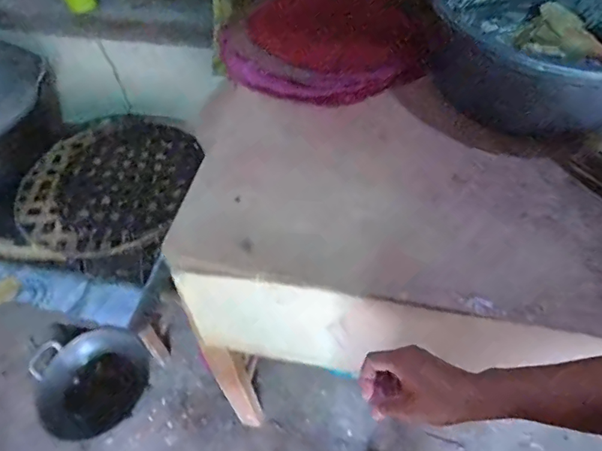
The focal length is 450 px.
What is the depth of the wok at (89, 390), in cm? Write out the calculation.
Edge pixels: (28, 370), (149, 370)
True span ~ 36.0 cm
Apparent span = 149 - 28 = 121 px
Distance from the camera = focal length * true span / apparent span = 450 * 36.0 / 121 = 133.9 cm
